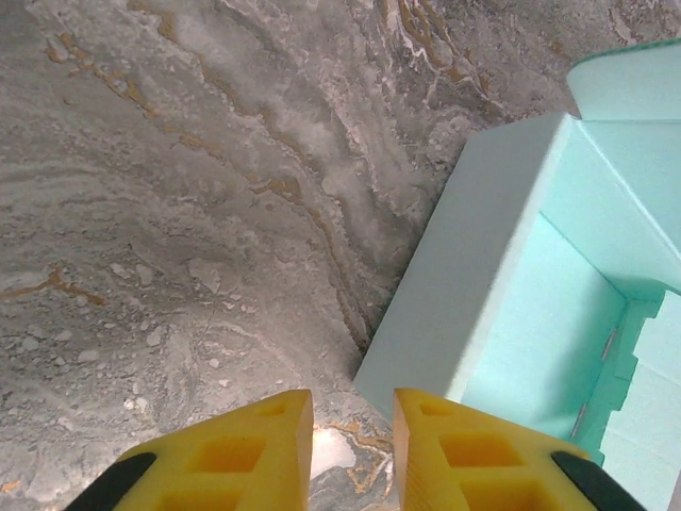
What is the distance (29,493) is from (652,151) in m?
0.190

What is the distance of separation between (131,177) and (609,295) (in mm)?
227

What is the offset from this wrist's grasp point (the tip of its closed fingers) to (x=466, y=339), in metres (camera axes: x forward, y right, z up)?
(0.018, 0.031, 0.013)

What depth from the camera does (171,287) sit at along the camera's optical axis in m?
0.112

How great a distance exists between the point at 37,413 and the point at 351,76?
12.6 centimetres

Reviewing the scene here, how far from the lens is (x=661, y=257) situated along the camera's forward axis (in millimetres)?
173

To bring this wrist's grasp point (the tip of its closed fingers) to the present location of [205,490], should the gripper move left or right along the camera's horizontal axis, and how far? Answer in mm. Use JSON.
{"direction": "left", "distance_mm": 21}

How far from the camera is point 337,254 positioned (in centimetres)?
13.7

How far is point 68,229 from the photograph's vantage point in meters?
0.099

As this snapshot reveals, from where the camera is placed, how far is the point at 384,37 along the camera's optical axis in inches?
5.38

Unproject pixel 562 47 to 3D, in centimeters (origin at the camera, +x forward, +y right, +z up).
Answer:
(18.1, 9.5, 9.2)

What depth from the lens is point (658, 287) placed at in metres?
0.196

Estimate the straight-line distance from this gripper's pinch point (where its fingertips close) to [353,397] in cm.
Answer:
5.5

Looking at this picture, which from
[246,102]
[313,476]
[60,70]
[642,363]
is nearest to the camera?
[60,70]

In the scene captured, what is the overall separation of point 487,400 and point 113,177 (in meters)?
0.164

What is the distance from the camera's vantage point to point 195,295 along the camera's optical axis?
116 mm

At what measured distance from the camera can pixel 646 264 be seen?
183 mm

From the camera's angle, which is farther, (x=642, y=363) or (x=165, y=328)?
(x=642, y=363)

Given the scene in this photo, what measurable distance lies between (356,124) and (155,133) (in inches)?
2.39

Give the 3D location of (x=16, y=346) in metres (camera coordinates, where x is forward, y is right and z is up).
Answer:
(0.097, -0.077, -0.021)

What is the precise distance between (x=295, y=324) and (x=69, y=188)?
71 millimetres

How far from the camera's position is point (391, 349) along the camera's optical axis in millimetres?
134

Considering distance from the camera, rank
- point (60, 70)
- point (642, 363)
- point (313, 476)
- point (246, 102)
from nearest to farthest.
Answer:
point (60, 70) < point (246, 102) < point (313, 476) < point (642, 363)

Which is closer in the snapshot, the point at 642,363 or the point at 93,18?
the point at 93,18

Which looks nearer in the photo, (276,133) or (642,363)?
(276,133)

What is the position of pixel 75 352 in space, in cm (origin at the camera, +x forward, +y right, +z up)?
(10.2, -6.7, -2.4)

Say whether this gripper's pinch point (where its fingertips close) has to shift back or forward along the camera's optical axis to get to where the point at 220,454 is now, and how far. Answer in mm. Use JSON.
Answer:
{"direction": "back", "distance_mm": 21}
